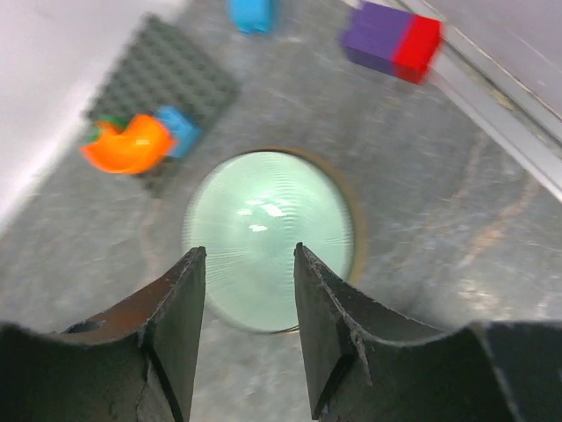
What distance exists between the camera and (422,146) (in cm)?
27.7

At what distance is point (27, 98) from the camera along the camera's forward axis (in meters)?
0.355

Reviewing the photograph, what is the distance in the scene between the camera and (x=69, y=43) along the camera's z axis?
0.339 metres

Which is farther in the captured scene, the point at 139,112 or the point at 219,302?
the point at 139,112

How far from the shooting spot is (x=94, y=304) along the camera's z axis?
1.253 ft

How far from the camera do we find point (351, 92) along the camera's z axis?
0.972 ft

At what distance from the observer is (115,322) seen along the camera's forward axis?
0.245ft

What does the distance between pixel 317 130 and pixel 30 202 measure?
0.352 m

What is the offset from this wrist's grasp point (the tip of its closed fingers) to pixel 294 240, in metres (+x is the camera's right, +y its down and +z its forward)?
(0.022, 0.003, 0.117)

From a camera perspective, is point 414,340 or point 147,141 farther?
point 147,141

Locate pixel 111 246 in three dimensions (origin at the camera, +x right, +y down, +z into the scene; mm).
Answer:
(-175, 37, 377)

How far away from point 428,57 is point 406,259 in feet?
0.448

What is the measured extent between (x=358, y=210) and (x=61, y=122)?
33.7cm

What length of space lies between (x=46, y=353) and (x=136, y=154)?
29.9cm

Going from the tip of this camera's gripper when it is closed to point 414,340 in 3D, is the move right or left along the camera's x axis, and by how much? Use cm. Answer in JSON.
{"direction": "right", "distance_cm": 3.5}

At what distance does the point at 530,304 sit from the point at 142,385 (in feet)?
0.864

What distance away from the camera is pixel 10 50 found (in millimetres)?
308

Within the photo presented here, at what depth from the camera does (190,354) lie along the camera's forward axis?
10.6 centimetres

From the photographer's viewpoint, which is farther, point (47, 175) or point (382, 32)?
point (47, 175)

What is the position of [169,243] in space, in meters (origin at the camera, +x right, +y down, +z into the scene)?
(-0.106, 0.031, 0.351)

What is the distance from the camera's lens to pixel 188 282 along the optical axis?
10.3 cm

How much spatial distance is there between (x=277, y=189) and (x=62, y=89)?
275mm

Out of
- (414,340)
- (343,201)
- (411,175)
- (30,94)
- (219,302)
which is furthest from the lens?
(30,94)

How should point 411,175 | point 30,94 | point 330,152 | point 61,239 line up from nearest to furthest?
point 411,175 → point 330,152 → point 30,94 → point 61,239

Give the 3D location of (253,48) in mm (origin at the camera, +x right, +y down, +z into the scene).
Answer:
(-24, -141, 328)

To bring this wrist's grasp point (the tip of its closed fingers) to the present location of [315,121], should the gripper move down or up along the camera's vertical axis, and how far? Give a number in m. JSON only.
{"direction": "up", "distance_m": 0.088}

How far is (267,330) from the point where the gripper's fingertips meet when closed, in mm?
98
